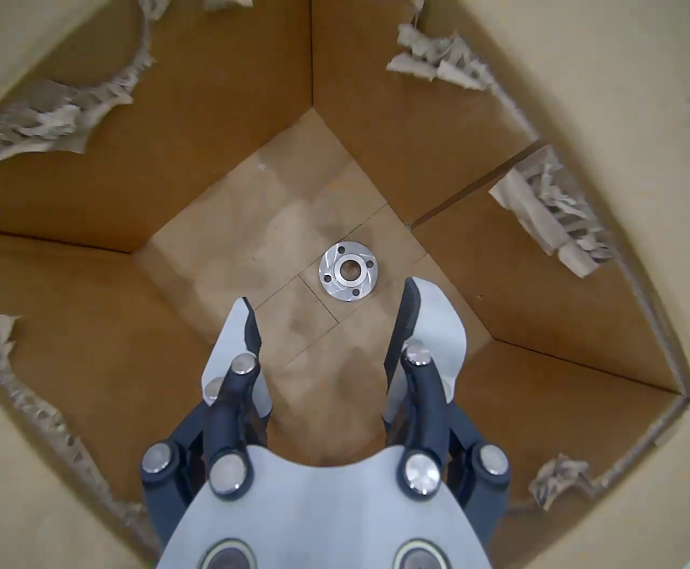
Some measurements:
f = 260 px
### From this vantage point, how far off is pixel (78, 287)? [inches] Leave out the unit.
7

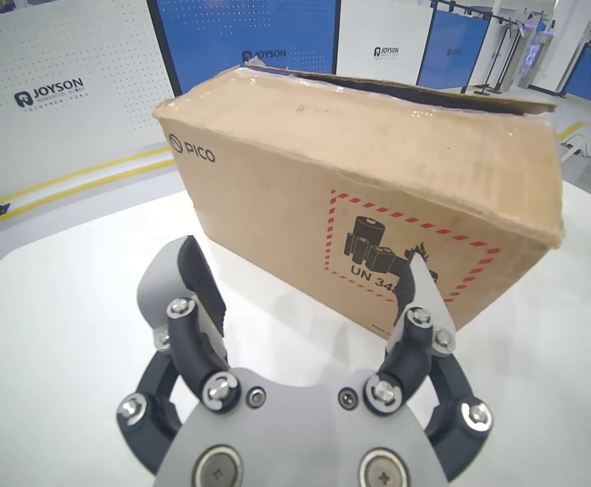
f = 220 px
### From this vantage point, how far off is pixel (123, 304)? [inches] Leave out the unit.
10

